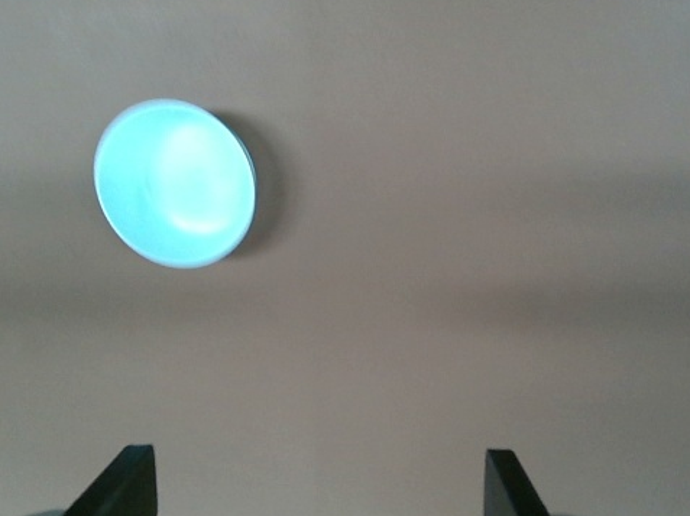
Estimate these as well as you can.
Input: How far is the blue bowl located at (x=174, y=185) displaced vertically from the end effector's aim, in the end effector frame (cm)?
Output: Up: 8.4 cm.
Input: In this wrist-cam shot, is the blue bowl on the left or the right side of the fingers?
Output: Left.
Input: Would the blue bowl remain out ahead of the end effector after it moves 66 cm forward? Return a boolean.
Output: False
